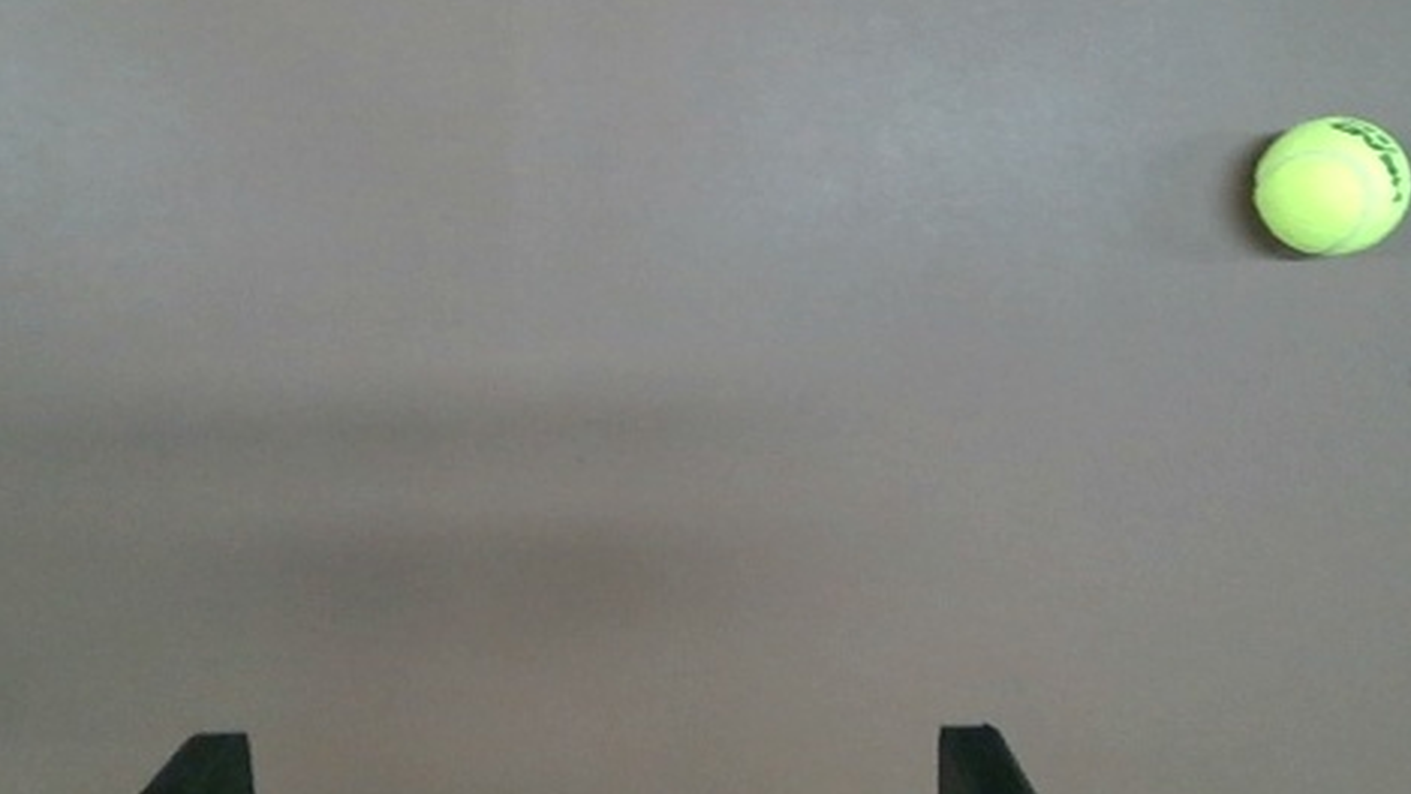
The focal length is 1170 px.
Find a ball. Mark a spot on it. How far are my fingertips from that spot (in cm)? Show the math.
Where the fingertips would meet: at (597, 747), depth ≈ 16.4 cm
Ball: at (1334, 181), depth ≈ 54.9 cm
Forward = object depth − fingertip depth = 54.9 − 16.4 = 38.5 cm
Right of the fingertips ≈ 32.4 cm
Down from the fingertips ≈ -12.7 cm
Total distance = √(forward² + right² + down²) = √(38.5² + 32.4² + (-12.7)²) = 51.9 cm
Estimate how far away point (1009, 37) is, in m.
0.604
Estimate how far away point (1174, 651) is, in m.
0.622
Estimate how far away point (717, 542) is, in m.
0.636
